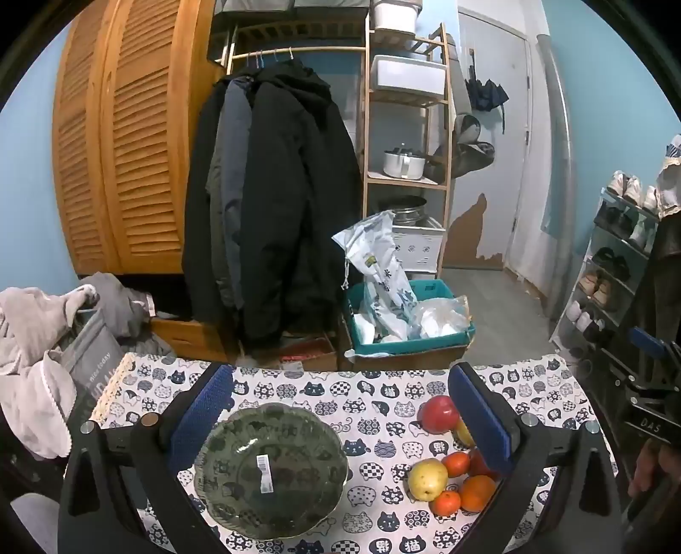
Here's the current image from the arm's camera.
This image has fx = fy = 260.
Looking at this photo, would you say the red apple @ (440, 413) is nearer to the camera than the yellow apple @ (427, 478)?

no

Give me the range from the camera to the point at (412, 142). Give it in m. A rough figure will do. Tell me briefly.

0.97 meters or so.

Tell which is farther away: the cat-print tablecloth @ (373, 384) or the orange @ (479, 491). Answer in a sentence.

The cat-print tablecloth is farther.

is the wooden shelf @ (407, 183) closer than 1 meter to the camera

yes

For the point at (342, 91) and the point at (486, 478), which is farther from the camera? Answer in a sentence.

I think the point at (342, 91).

